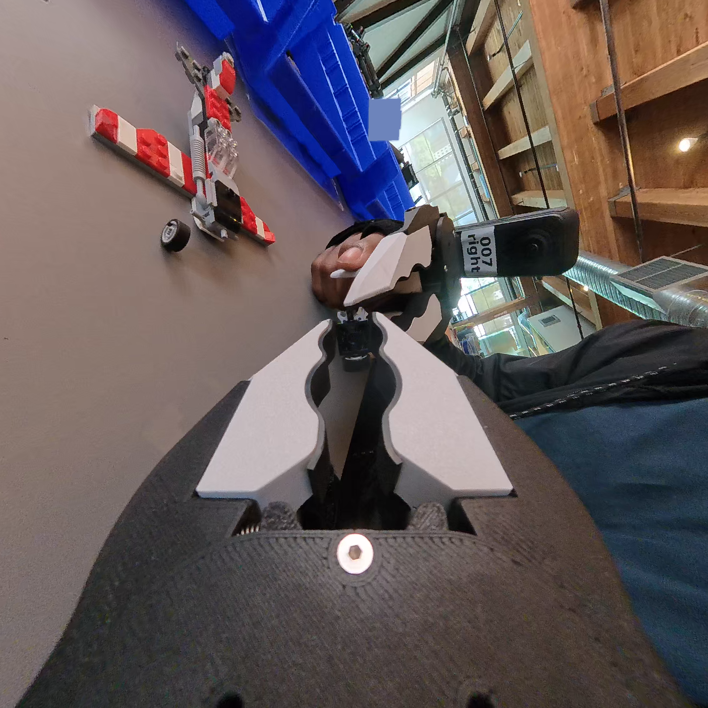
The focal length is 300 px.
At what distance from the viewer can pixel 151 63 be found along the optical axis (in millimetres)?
191

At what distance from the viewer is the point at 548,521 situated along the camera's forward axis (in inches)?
2.30

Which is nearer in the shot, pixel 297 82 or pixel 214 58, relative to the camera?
pixel 214 58

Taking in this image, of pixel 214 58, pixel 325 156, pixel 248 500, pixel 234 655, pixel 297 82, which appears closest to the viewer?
pixel 234 655

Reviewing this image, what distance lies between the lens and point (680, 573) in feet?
0.598

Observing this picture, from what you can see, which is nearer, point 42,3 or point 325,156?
point 42,3

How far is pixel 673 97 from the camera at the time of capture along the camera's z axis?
2941 mm

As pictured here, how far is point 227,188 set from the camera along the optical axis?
0.567 feet

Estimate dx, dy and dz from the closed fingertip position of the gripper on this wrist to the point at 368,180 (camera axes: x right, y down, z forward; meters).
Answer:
(0.025, -0.282, 0.357)

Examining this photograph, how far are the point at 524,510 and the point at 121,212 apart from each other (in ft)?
0.602

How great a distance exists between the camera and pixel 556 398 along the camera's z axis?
0.316 m

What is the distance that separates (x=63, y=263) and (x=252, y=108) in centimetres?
30.0

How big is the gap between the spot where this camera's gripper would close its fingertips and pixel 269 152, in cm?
26.5

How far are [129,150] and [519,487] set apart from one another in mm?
207

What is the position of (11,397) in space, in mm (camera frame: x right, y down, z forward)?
(-95, 12, 82)

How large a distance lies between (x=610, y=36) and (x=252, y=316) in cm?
448.5

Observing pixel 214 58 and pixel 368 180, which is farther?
pixel 368 180

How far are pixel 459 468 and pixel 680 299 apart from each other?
12.253 feet

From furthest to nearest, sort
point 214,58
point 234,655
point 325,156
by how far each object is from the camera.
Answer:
point 325,156, point 214,58, point 234,655

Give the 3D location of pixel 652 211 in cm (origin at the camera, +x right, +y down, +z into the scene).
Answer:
(335.9, -161.0, 334.6)

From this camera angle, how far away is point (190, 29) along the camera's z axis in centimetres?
25.2

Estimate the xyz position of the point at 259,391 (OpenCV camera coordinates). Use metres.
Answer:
(-0.029, 0.012, 0.091)

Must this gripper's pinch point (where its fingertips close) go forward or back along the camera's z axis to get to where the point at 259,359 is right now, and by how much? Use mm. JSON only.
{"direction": "forward", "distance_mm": 27}

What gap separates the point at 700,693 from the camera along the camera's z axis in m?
0.153

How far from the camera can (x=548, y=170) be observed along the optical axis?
16.377 feet

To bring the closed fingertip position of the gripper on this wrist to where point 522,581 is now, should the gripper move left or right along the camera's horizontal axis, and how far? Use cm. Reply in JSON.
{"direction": "right", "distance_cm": 2.6}
